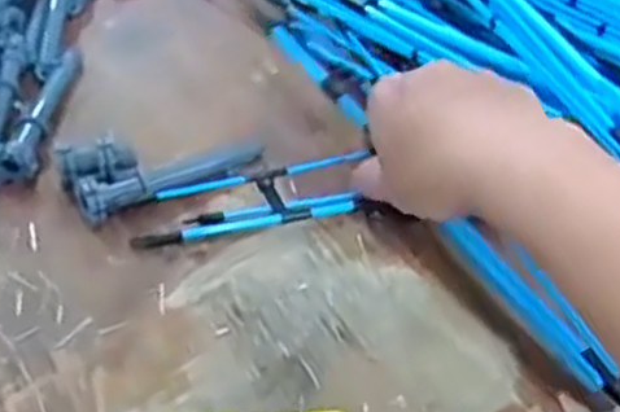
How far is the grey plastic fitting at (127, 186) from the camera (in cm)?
45.2
